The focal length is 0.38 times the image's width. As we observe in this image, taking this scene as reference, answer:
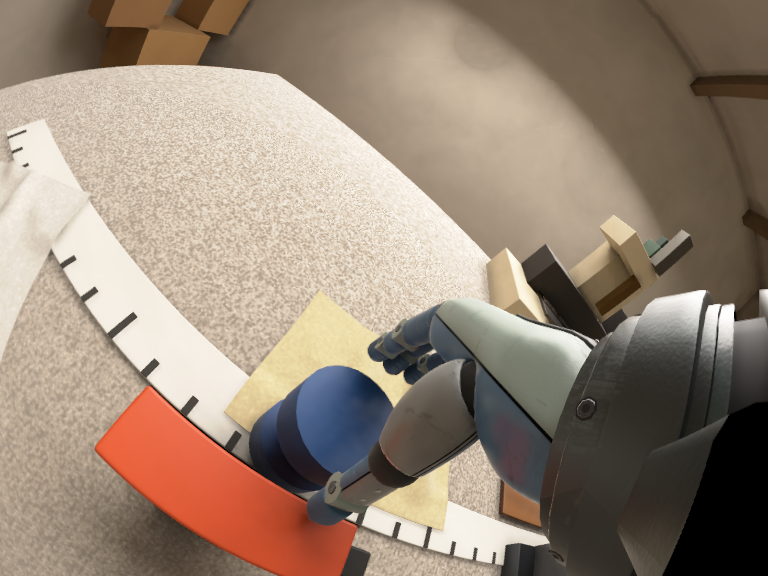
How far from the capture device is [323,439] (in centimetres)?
13.1

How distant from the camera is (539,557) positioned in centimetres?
21.8

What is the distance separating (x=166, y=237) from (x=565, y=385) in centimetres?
30.7

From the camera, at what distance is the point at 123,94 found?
25.9cm

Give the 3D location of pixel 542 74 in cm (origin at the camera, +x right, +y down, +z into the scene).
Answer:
(86.1, -116.0, 113.5)

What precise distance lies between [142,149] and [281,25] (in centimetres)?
188.0

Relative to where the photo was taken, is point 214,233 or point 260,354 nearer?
point 260,354

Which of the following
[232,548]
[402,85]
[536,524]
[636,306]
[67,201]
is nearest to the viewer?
[232,548]

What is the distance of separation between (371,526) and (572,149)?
183.4 centimetres

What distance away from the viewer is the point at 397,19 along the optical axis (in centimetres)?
116.5

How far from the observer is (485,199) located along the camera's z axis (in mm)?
1605

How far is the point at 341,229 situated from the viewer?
0.431 meters

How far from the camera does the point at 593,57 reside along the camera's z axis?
0.970 m

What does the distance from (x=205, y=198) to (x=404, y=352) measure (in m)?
0.282

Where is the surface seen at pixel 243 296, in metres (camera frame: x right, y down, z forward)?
(-0.131, 0.008, 0.252)

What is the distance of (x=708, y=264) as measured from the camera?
1.235 metres

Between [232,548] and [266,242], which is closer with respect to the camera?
[232,548]

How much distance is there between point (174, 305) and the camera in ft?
0.651

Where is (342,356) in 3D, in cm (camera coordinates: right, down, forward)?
(-4.2, 6.9, 28.9)

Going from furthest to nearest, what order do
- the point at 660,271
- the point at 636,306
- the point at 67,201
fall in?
the point at 636,306, the point at 660,271, the point at 67,201

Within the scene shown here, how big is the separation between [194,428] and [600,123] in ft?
6.413

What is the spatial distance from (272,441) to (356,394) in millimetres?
64

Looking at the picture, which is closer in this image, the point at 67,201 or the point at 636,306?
the point at 67,201
